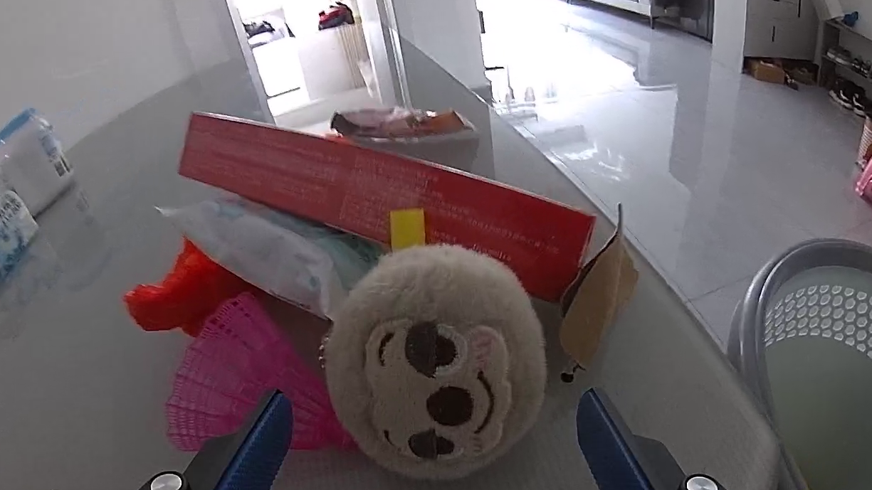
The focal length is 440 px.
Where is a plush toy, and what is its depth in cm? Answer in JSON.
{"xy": [433, 347], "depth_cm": 11.6}
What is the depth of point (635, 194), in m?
1.51
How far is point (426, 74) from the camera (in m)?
0.48
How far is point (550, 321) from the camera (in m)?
0.19
